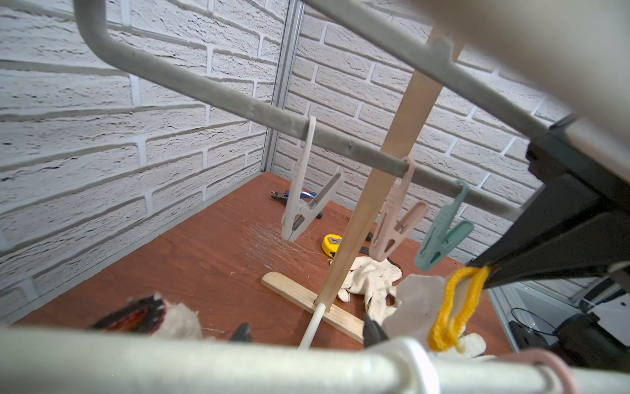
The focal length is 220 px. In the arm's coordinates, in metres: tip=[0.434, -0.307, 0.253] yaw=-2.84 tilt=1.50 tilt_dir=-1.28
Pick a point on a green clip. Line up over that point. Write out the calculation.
Green clip: pixel (442, 232)
Spot straight below the gripper: below the image
Gap right in the image ≈ 0.110 m
Gap up in the image ≈ 0.089 m
Image right, in the arm's axes = (cos(yaw), sin(yaw)) = (cos(-2.84), sin(-2.84)) = (-0.955, -0.297)
Image up, in the arm's axes = (-sin(yaw), cos(yaw)) = (0.297, -0.955)
Move = gap right * image right + gap up * image up = 0.110 * (-0.955, -0.297) + 0.089 * (0.297, -0.955) = (-0.079, -0.118) m
Target = tip + move = (0.434, -0.307) + (-0.079, -0.118) = (0.355, -0.425) m
Distance to move = sqrt((-0.079)^2 + (-0.118)^2) = 0.142 m
Lined up before moving (within 0.02 m)? 0.142 >= 0.02, so no
